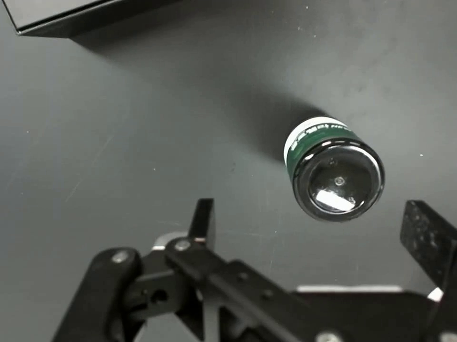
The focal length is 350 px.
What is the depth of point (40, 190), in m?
0.375
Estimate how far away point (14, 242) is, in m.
0.397
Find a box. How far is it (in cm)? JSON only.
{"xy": [44, 18], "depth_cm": 24.6}
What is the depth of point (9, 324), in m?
0.439
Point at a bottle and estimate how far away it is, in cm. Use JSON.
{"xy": [333, 164], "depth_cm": 23.3}
